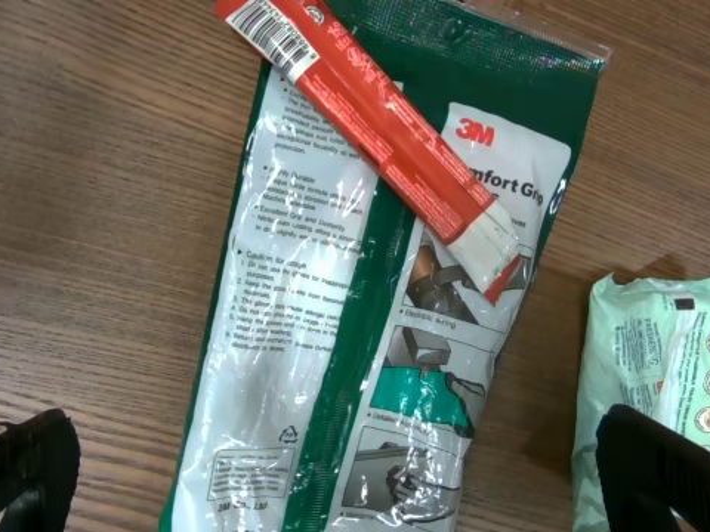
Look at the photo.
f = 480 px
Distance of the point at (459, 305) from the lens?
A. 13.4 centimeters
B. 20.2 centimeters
B. 20.2 centimeters
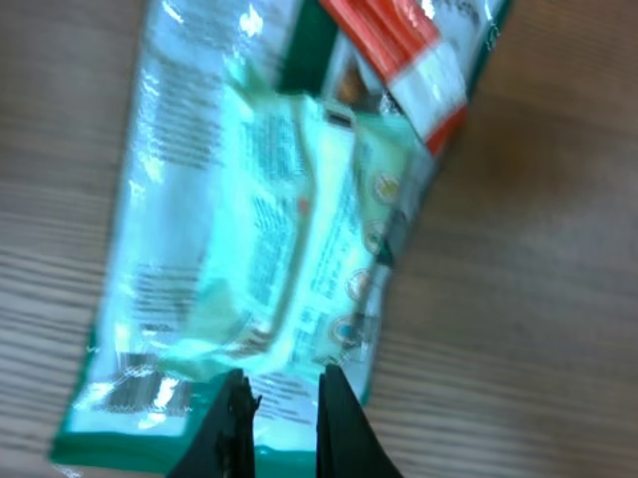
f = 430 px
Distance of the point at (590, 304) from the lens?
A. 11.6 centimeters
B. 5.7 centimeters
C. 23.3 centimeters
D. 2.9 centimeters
C. 23.3 centimeters
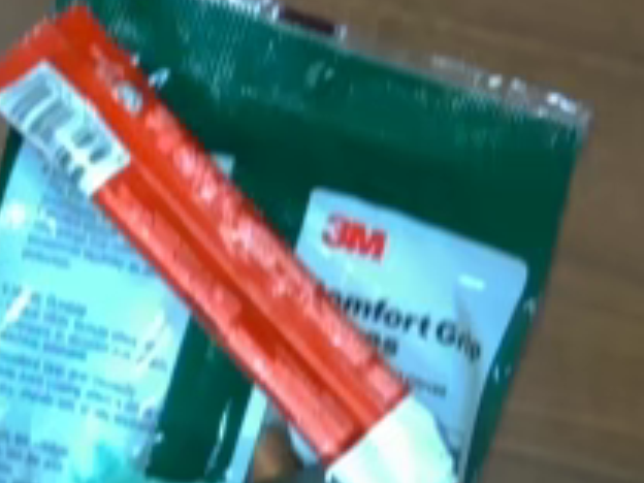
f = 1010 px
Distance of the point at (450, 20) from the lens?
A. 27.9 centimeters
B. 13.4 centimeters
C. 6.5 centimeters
A. 27.9 centimeters
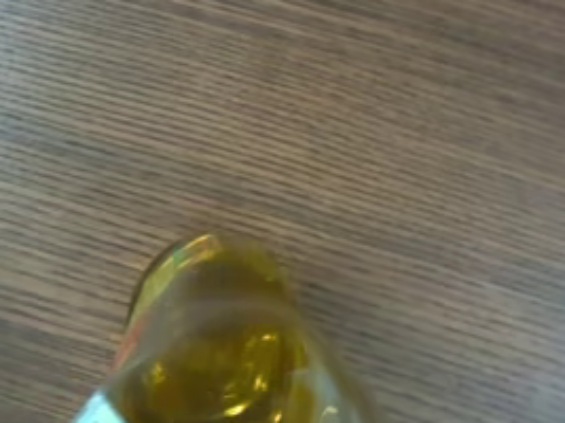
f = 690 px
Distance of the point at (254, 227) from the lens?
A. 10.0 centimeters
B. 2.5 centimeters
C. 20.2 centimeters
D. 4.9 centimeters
C. 20.2 centimeters
